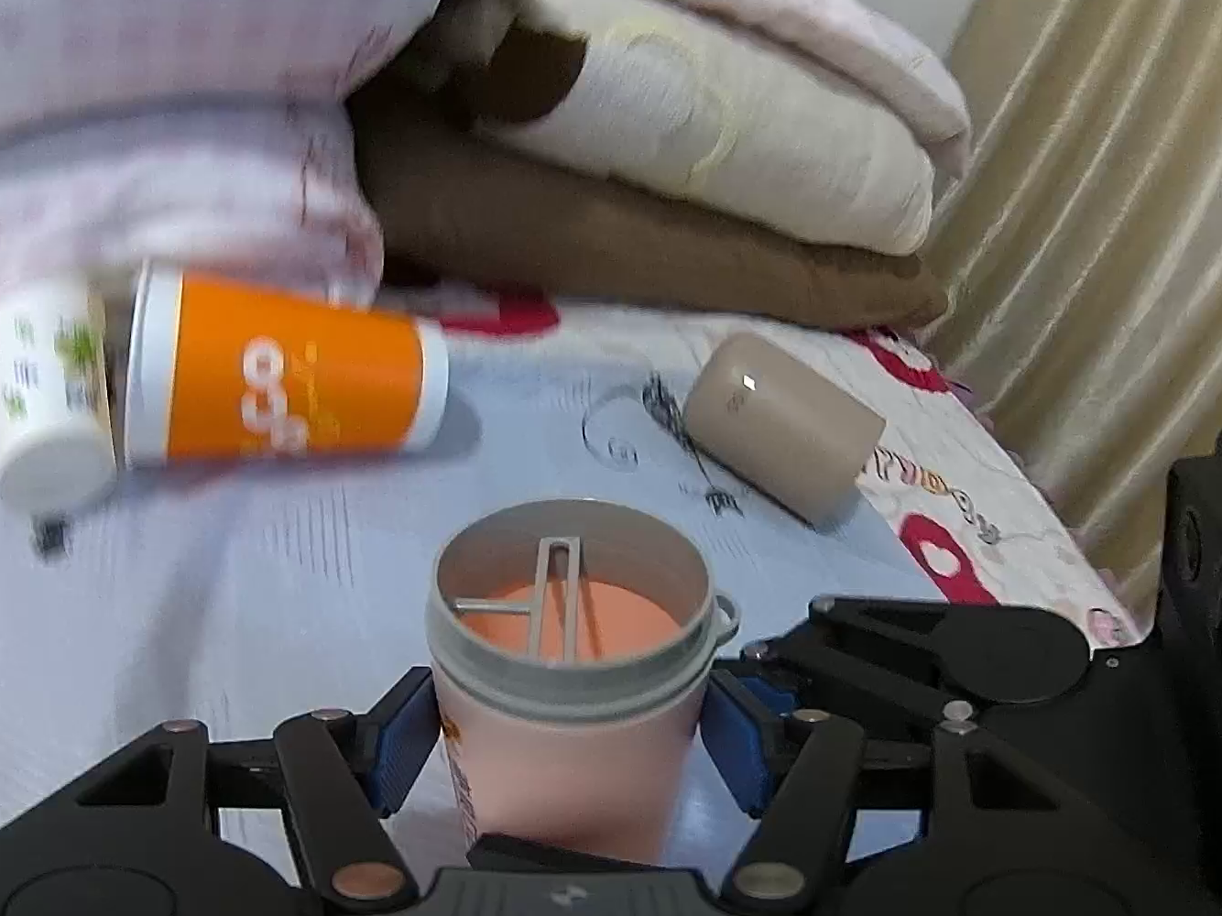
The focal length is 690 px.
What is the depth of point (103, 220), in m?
0.23
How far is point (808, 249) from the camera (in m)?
0.60
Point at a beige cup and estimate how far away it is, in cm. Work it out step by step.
Position in the image: (579, 621)
Endpoints: (432, 658), (704, 691)
Apparent span = √((704 − 432)² + (691 − 658)²) = 274 px
Actual span ≈ 5.1 cm
Depth = focal length × actual span / apparent span = 690 × 5.1 / 274 = 12.8 cm
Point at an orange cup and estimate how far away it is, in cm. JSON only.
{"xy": [233, 369], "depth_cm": 22.8}
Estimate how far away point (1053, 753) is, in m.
0.12
